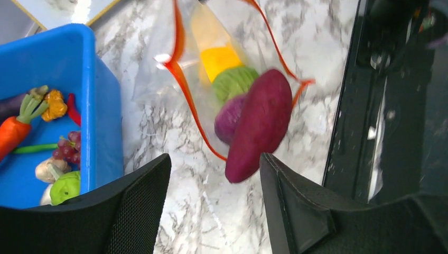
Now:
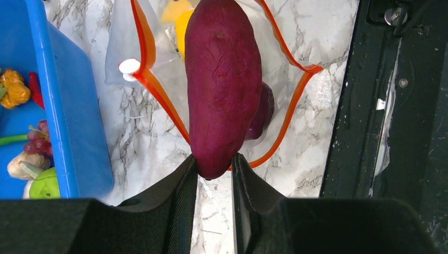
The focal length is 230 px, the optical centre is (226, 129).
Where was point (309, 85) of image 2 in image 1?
[307, 113]
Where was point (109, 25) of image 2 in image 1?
[140, 59]
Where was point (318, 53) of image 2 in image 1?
[314, 87]
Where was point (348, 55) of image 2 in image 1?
[341, 90]
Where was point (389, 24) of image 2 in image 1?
[374, 67]
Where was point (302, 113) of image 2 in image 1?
[300, 138]
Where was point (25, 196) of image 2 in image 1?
[45, 196]
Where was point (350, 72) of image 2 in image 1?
[343, 104]
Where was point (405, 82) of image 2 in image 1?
[392, 114]
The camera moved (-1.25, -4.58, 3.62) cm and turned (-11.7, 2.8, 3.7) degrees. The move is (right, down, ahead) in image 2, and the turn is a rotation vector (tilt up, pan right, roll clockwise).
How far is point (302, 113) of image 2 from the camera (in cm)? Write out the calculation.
Match in image 1: (300, 138)
Lens distortion: small
Without the rotation = (300, 138) rotated by (11.7, -2.8, -3.7) degrees = (288, 86)
Parallax in y = 86 - 113 = -27 px
Pixels from centre = 86 - 129 = -43 px
Depth = (focal length · move down - pixels from centre · move ahead) / parallax = (230 · (-4.58) - (-43) · 3.62) / (-27) = (-1053.4 - (-155.66)) / (-27) = -897.74 / (-27) = 33.2 cm
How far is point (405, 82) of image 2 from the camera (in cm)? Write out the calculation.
Match in image 1: (392, 114)
Lens distortion: small
Without the rotation = (392, 114) rotated by (11.7, -2.8, -3.7) degrees = (379, 56)
Parallax in x = 379 - 405 = -26 px
Pixels from centre = 379 - 226 = 153 px
Depth = (focal length · move right - pixels from centre · move ahead) / parallax = (230 · (-1.25) - 153 · 3.62) / (-26) = (-287.5 - 553.86) / (-26) = -841.36 / (-26) = 32.4 cm
